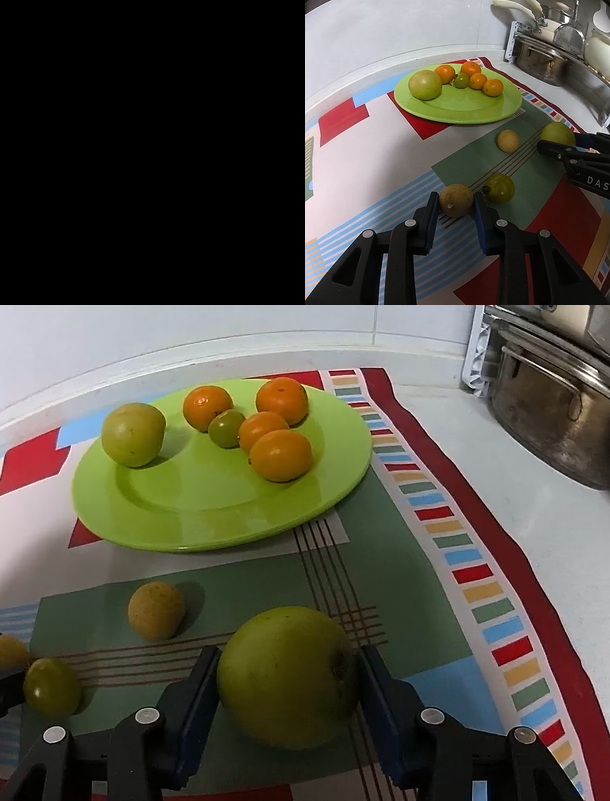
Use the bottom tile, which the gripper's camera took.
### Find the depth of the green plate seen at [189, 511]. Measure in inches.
7.4 in.

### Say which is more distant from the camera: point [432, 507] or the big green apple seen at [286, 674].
Point [432, 507].

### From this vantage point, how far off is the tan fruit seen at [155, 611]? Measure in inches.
5.0 in.

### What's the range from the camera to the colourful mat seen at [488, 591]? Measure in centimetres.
15.9 cm.

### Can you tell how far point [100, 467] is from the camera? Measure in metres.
0.206 m.

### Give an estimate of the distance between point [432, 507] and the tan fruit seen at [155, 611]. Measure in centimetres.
17.2 cm.

